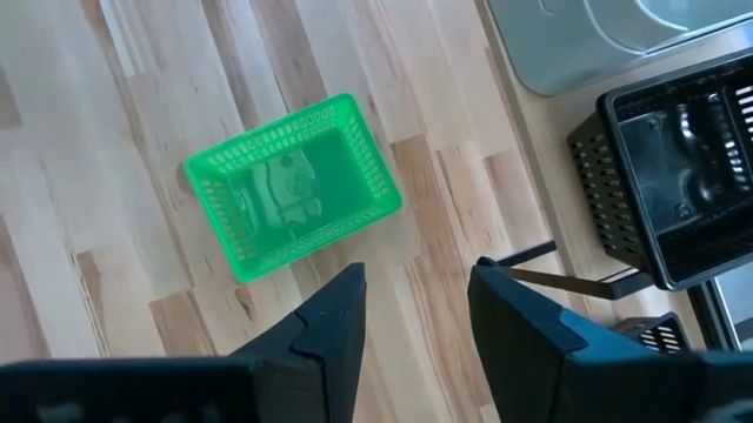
To center the black basket seen at 662,142 on the tool axis, the gripper moves 7 inches to the right and 0 inches up.
To reach the bright green basket seen at 294,183, the hand has to go left.
The bright green basket seen at 294,183 lies at roughly 15 inches from the camera.
The axial distance from the jaws to the black basket seen at 662,142 is 7 inches.
